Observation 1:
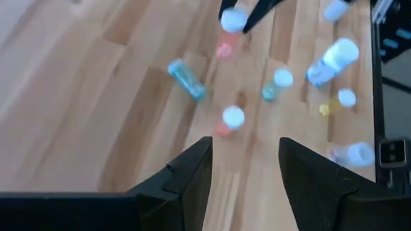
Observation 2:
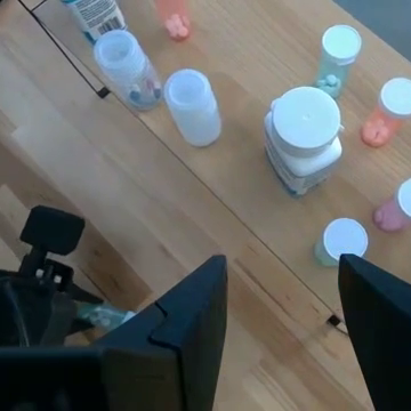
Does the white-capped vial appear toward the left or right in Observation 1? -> right
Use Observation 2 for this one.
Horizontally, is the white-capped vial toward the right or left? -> left
